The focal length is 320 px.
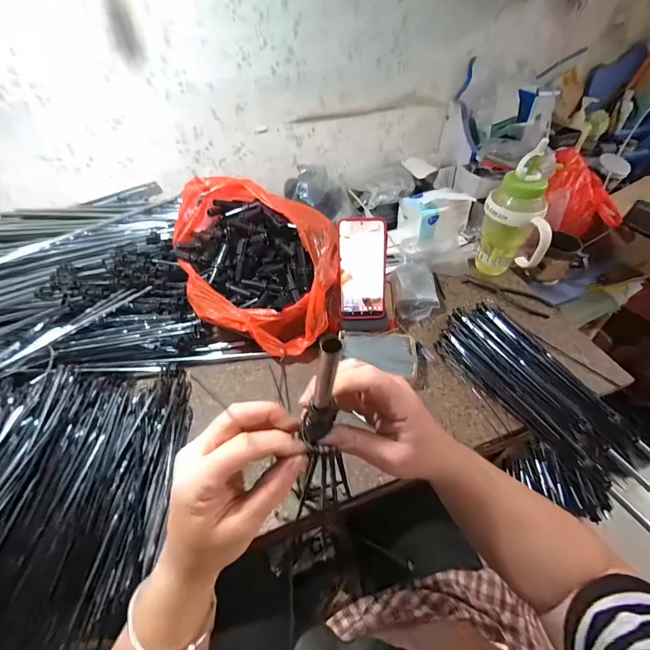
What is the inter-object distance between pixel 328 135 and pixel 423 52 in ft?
0.871

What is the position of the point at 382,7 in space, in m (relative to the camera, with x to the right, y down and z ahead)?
(0.114, -0.616, 0.580)

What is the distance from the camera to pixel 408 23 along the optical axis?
605 mm

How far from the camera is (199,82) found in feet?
1.927

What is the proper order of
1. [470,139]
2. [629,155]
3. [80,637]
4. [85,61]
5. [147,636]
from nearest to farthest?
[147,636] → [80,637] → [85,61] → [470,139] → [629,155]

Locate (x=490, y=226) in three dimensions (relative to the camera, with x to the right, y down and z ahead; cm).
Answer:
(34.3, -20.5, 63.4)

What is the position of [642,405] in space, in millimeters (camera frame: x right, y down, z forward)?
(1168, 290, 1137)

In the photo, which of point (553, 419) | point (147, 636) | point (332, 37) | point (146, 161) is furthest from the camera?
point (146, 161)

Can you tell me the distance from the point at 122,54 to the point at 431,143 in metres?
0.683

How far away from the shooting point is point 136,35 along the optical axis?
20.60 inches

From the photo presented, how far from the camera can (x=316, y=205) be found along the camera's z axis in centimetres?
69.2

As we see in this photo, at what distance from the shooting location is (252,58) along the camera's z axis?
582 millimetres

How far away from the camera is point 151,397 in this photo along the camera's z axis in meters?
0.496

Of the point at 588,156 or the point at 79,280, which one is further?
the point at 588,156

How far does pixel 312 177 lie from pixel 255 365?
43.3 centimetres

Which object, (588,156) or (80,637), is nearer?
(80,637)

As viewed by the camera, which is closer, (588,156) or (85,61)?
(85,61)

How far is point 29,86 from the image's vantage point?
0.536 m

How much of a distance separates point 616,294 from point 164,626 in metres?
1.298

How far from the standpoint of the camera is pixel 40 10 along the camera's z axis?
18.74 inches

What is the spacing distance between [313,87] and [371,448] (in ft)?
2.339

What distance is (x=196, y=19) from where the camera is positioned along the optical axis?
51.8cm

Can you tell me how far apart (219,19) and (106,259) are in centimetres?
45.0
